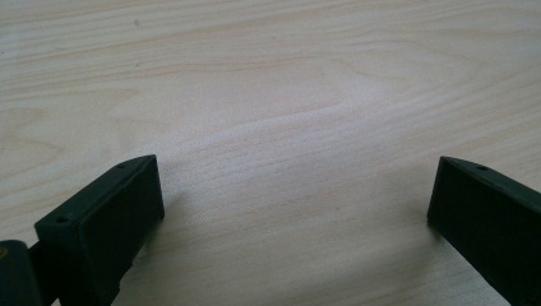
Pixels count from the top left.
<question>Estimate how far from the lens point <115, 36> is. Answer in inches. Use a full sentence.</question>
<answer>The depth of point <115, 36> is 5.4 inches.</answer>
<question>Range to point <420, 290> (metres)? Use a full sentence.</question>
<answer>Point <420, 290> sits 0.089 metres from the camera.</answer>
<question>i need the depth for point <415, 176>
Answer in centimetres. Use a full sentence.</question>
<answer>Point <415, 176> lies at roughly 10.6 centimetres from the camera.</answer>
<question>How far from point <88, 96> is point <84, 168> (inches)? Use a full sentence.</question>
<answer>In the real scene, point <84, 168> and point <88, 96> are separated by 1.4 inches, point to point.</answer>
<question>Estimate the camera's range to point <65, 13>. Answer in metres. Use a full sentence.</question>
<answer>The distance between the lens and point <65, 13> is 0.146 metres.</answer>
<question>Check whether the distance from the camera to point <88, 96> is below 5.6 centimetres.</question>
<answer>no</answer>
